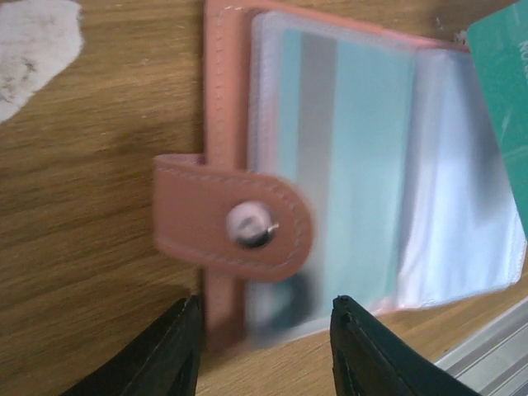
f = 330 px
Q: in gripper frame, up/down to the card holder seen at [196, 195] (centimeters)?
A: up: 4.0
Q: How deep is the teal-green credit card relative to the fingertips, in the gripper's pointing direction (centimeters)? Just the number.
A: 4.1
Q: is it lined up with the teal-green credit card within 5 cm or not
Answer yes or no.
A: No.
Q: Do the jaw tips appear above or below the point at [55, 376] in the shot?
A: Above.
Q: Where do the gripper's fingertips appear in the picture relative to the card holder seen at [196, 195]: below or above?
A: Below.
